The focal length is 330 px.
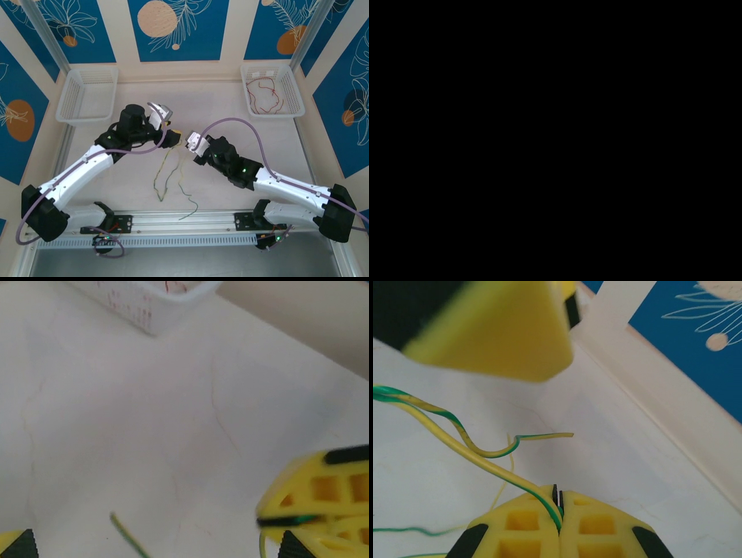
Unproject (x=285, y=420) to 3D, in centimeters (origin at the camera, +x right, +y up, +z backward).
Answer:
(15.0, -0.2, -51.2)

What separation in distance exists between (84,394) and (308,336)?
47.9cm

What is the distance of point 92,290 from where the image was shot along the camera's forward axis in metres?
0.546

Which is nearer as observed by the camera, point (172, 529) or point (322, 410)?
point (172, 529)

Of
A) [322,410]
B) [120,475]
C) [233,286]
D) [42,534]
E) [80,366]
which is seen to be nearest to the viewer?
[42,534]

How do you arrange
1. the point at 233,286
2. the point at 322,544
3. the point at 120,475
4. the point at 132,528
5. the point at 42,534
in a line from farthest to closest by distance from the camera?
1. the point at 233,286
2. the point at 120,475
3. the point at 132,528
4. the point at 42,534
5. the point at 322,544

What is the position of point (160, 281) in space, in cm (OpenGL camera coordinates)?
(-4.7, 26.9, -64.2)

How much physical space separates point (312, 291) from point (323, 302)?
29 millimetres

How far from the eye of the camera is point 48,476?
1.166 ft

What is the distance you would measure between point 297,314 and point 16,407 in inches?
21.63

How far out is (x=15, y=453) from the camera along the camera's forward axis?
36.0 centimetres

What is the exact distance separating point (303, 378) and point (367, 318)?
16.9 cm

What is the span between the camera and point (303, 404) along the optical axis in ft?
1.790

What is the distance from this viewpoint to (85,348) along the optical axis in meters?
0.490

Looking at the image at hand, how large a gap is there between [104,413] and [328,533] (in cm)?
34.2

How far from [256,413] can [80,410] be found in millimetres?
257

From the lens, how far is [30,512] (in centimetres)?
32.6

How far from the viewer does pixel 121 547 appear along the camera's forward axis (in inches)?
13.09

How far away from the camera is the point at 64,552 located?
31.4 cm

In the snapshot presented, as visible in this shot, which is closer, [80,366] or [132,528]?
[132,528]

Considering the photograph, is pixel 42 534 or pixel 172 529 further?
pixel 172 529

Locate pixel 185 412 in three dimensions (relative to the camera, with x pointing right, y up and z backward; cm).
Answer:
(0.0, 1.0, -46.8)

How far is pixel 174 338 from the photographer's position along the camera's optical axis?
0.561 metres
